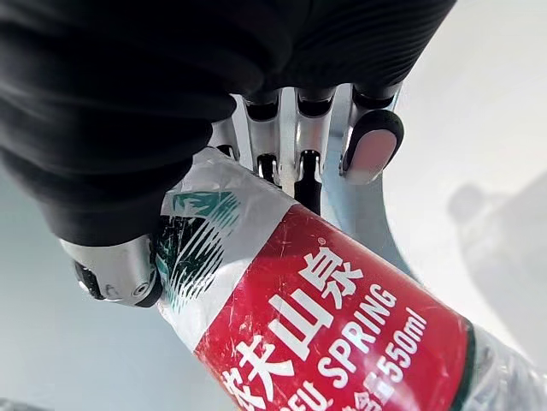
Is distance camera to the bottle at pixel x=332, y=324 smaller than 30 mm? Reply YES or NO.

NO

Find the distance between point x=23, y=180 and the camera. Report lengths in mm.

Around 61 mm

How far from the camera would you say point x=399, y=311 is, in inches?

Around 3 in

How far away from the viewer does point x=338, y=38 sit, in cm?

Around 6 cm

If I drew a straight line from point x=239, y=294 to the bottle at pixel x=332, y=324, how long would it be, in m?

Around 0.03 m

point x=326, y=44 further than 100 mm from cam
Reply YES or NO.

NO

